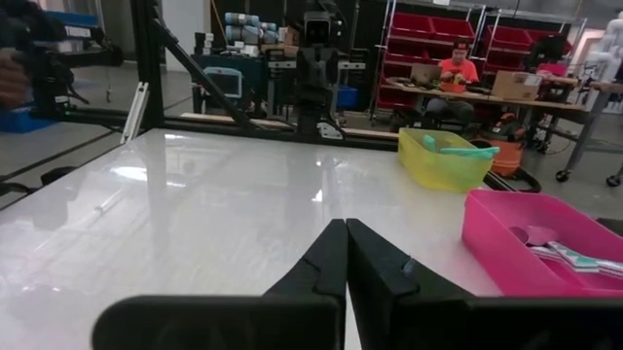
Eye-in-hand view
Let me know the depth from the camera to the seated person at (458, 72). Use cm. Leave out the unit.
318.2
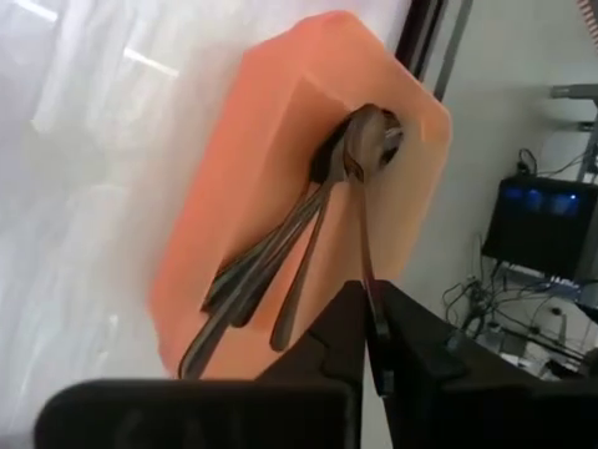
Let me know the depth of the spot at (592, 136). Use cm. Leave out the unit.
210.6
